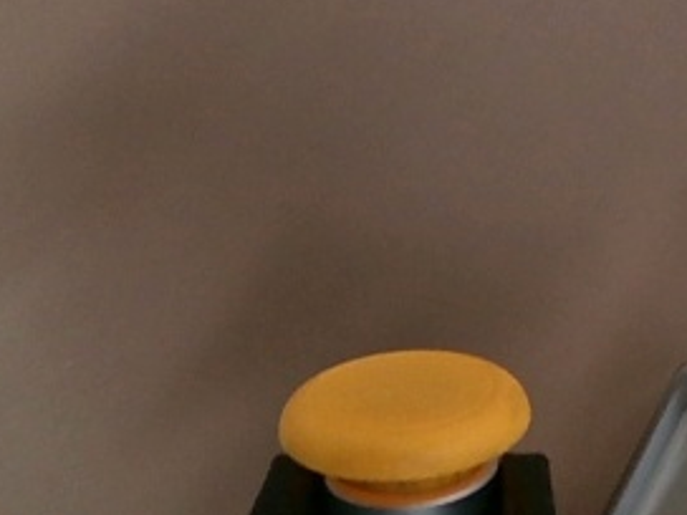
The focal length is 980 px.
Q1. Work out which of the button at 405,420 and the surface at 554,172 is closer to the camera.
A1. button at 405,420

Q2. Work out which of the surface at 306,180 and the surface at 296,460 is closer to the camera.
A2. surface at 296,460

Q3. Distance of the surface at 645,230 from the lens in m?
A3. 0.447

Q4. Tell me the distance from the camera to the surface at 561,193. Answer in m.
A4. 0.447

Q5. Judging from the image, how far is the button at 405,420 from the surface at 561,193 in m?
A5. 0.310

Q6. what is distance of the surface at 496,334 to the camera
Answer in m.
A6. 0.469

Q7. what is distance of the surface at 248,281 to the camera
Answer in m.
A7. 0.477

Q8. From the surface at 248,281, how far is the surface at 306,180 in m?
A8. 0.056

